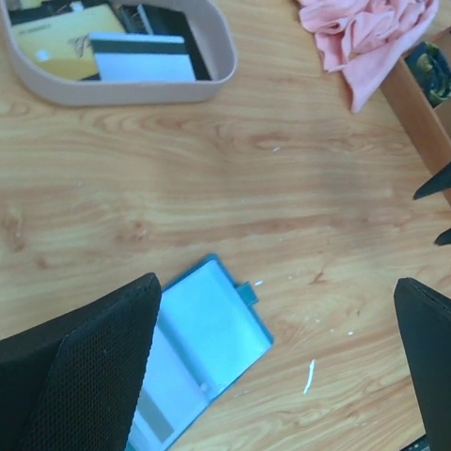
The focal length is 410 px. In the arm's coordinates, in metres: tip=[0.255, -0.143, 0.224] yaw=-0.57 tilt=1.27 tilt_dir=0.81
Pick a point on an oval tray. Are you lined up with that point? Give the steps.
Oval tray: at (118, 92)
Spot straight below the gripper: (132, 327)
Offset right in the image ≈ -0.046 m
Offset up in the image ≈ 0.183 m
Image right, in the arm's axes = (cos(yaw), sin(yaw)) = (cos(-0.57), sin(-0.57)) = (0.842, -0.540)
Image up, in the arm's axes = (-sin(yaw), cos(yaw)) = (0.540, 0.842)
Move = offset right × image right + offset up × image up = -0.046 × (0.842, -0.540) + 0.183 × (0.540, 0.842) = (0.060, 0.179) m
Goal = tip + move = (0.255, -0.143) + (0.060, 0.179) = (0.315, 0.036) m
Length of the move = √(0.060² + 0.179²) = 0.189 m
Lined up (within 0.02 m)? 0.189 ≥ 0.02, so no
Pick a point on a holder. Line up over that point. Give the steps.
Holder: at (204, 339)
Spot straight below the gripper: (132, 327)
Offset right in the image ≈ 0.057 m
Offset up in the image ≈ -0.007 m
Image right, in the arm's axes = (cos(yaw), sin(yaw)) = (cos(-0.57), sin(-0.57)) = (0.842, -0.540)
Image up, in the arm's axes = (-sin(yaw), cos(yaw)) = (0.540, 0.842)
Move = offset right × image right + offset up × image up = 0.057 × (0.842, -0.540) + (-0.007) × (0.540, 0.842) = (0.044, -0.037) m
Goal = tip + move = (0.255, -0.143) + (0.044, -0.037) = (0.299, -0.180) m
Length of the move = √(0.044² + (-0.037)²) = 0.057 m
Already lined up (within 0.02 m)? 0.057 ≥ 0.02, so no
